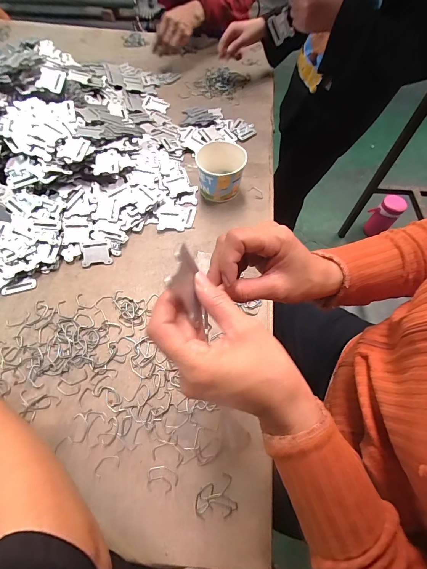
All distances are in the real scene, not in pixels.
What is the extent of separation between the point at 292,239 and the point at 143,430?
0.308 meters

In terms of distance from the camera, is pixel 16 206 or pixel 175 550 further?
pixel 16 206

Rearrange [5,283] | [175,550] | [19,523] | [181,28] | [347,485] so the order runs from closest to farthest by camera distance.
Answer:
1. [19,523]
2. [347,485]
3. [175,550]
4. [5,283]
5. [181,28]

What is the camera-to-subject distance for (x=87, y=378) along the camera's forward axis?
412 mm

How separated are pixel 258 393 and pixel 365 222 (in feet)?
5.367

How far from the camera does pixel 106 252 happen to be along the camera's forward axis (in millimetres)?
504

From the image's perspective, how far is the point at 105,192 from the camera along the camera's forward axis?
21.43 inches

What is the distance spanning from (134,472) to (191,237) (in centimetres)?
36.6

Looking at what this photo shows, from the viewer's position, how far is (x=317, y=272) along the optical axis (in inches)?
10.12

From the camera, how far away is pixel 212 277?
0.252m

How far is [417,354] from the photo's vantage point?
230 mm

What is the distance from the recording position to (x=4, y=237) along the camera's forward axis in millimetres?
486

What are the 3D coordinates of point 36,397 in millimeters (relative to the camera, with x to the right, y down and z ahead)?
(-237, 151, 398)

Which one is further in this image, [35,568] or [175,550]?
[175,550]

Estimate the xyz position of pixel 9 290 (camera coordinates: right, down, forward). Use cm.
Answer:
(-32.7, 1.0, 47.6)

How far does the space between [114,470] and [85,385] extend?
0.371ft

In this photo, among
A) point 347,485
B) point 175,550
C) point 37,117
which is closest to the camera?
point 347,485

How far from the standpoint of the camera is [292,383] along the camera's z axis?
19.5 cm

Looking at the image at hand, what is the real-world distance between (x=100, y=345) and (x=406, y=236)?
417 mm

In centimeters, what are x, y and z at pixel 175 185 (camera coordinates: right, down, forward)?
(-7.5, -19.5, 58.4)

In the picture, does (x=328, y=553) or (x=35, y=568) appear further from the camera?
(x=328, y=553)

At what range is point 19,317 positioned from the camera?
453 mm

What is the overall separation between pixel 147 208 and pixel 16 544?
0.478 m
